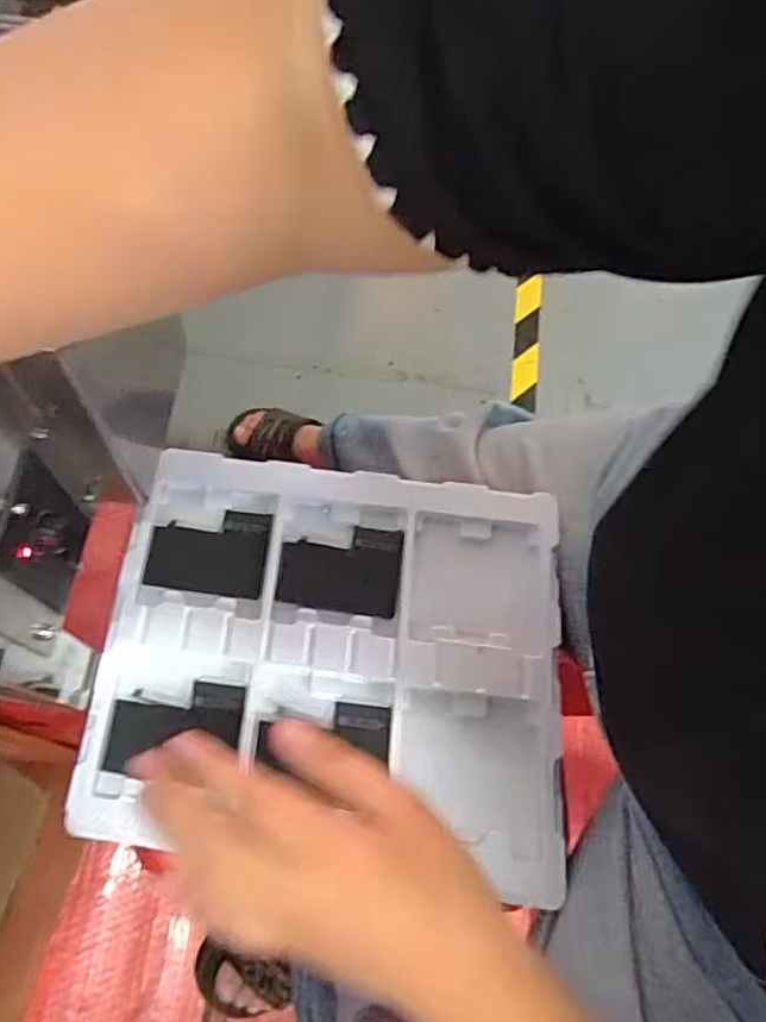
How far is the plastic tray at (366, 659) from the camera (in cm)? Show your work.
Opposite edges: (86, 715), (562, 715)
Real size ≈ 34.1 cm
Size in the image = 562 - 86 = 476 px
Focal length ≈ 660 px
Distance from the camera = focal length × real size / size in the image = 660 × 34.1 / 476 = 47.3 cm
